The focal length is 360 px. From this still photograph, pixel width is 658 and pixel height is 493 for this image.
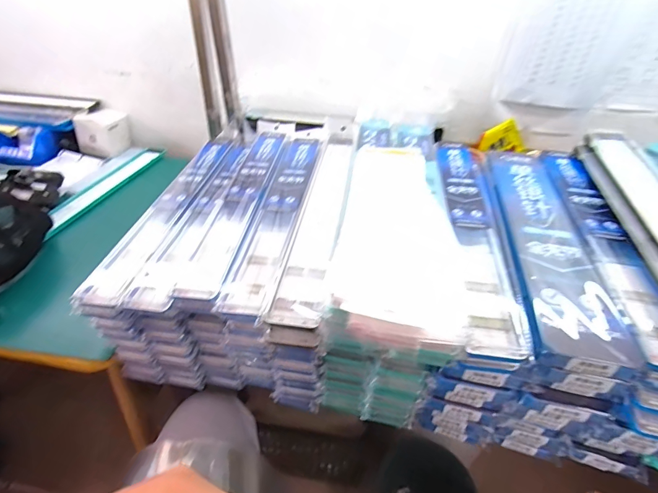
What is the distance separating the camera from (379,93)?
0.897 m

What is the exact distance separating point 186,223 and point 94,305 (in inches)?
6.31

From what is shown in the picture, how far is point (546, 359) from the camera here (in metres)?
0.346

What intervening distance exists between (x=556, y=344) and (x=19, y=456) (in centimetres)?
156.5

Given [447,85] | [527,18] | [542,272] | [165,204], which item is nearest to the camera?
[542,272]

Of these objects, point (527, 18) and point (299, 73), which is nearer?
point (527, 18)

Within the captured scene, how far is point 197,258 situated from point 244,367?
162 millimetres

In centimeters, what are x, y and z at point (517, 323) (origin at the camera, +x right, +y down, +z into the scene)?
(18.8, 7.7, 36.0)

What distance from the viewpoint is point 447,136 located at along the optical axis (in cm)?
84.7

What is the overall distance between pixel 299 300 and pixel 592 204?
44.7cm

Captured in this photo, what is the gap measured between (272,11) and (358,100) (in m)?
0.280

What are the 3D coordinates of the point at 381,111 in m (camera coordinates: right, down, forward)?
(0.134, -0.345, 0.914)

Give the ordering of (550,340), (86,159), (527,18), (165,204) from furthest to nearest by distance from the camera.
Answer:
(86,159) > (527,18) > (165,204) > (550,340)

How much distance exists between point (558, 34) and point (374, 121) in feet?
1.333

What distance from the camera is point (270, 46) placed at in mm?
785

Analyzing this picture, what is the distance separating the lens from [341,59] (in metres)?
0.855

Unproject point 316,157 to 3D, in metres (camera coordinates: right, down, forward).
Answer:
(-0.024, -0.159, 0.636)

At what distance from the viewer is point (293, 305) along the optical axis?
1.201 feet

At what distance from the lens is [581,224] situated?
48.1cm

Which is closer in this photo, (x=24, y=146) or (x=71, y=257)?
(x=71, y=257)

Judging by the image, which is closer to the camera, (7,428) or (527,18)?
(527,18)

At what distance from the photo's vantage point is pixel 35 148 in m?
0.932

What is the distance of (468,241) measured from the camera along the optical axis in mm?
460
